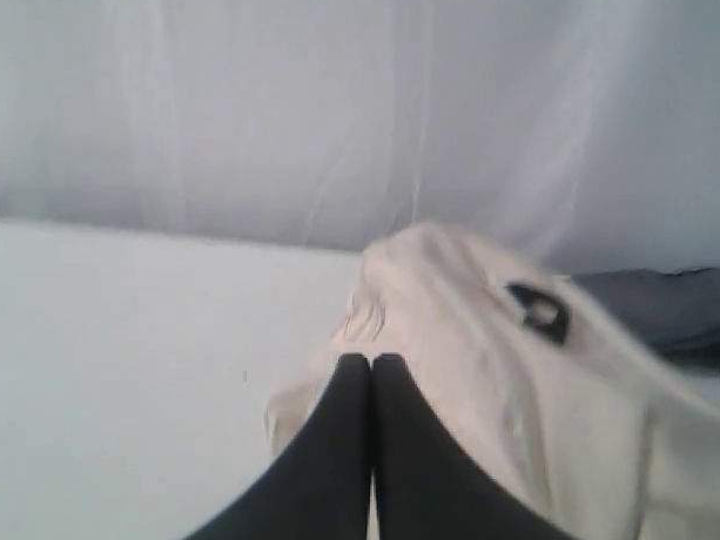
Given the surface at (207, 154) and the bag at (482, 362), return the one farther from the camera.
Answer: The surface at (207, 154), it's more distant.
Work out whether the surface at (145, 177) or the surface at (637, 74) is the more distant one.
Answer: The surface at (145, 177) is the farther one.
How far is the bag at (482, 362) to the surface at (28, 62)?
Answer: Close to 25.5 inches.
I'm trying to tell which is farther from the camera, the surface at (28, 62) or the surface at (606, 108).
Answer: It would be the surface at (28, 62).
